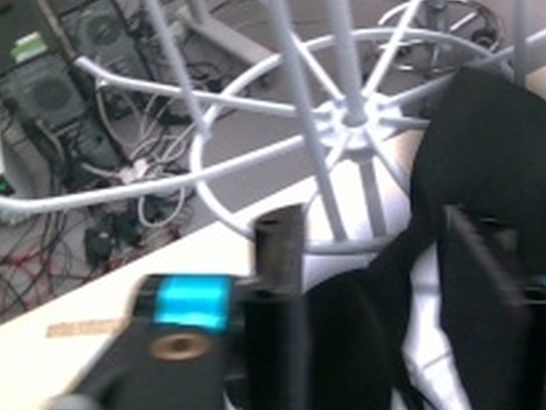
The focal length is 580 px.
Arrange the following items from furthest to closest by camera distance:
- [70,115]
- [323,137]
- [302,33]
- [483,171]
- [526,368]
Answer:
[302,33] > [70,115] > [323,137] > [483,171] > [526,368]

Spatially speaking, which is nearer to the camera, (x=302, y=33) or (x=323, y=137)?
(x=323, y=137)

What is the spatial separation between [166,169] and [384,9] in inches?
33.12

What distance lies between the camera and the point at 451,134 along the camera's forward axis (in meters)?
0.155

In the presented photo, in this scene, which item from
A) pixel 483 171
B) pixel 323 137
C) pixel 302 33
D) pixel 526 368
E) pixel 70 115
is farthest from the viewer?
pixel 302 33

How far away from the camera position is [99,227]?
1.461 metres

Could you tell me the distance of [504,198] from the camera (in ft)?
0.467

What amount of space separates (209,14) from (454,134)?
1.781 metres

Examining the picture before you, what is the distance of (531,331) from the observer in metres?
0.074

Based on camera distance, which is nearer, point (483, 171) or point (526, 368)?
point (526, 368)

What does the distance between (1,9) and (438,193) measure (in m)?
1.617

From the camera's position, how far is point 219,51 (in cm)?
181.2

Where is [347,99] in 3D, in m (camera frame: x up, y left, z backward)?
(0.031, -0.022, -0.169)

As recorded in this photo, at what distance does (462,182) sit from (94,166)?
4.770 ft

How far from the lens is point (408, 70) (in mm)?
1432

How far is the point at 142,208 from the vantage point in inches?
58.00

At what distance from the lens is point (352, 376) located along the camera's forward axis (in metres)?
0.133

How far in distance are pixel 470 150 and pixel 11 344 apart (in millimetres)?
398

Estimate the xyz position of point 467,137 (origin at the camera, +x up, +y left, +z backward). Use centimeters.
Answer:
(1.8, -5.3, -15.3)

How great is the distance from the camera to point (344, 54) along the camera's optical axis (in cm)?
16.2

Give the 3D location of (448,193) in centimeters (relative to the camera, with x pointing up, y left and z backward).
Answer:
(0.3, -4.6, -14.8)

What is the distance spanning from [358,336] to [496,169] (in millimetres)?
58
